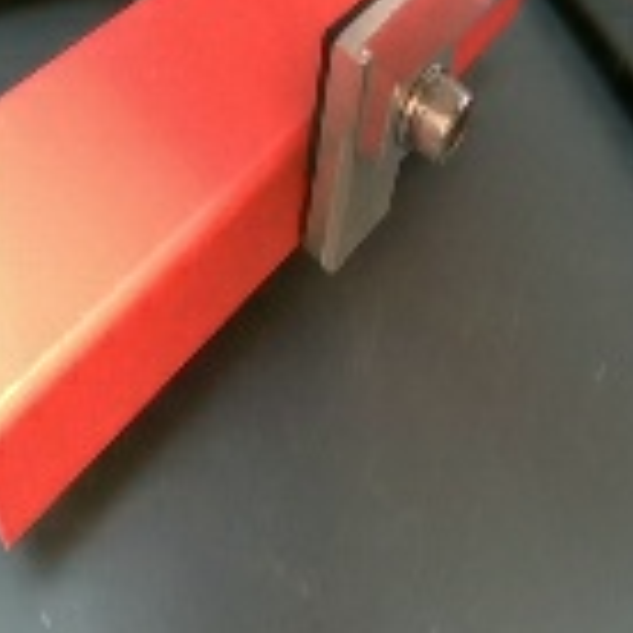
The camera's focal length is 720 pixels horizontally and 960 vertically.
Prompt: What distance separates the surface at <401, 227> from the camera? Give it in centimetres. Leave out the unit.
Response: 17.1

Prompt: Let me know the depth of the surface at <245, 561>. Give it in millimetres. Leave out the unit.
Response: 130

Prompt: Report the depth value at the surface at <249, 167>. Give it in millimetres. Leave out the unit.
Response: 113

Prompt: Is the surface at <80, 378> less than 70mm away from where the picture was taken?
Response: no

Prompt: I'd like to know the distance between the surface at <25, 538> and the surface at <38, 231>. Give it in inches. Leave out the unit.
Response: 1.9

